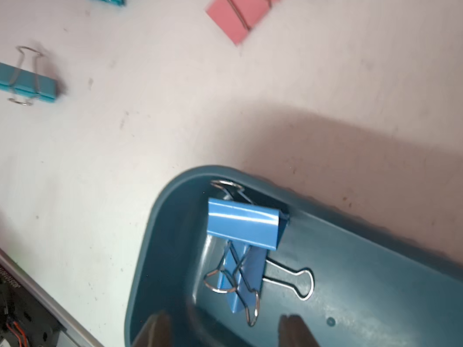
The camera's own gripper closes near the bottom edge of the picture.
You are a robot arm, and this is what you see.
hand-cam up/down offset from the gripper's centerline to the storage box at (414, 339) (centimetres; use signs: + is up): -8.3
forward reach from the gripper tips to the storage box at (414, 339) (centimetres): 5.6
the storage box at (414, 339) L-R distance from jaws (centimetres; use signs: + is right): +11.3
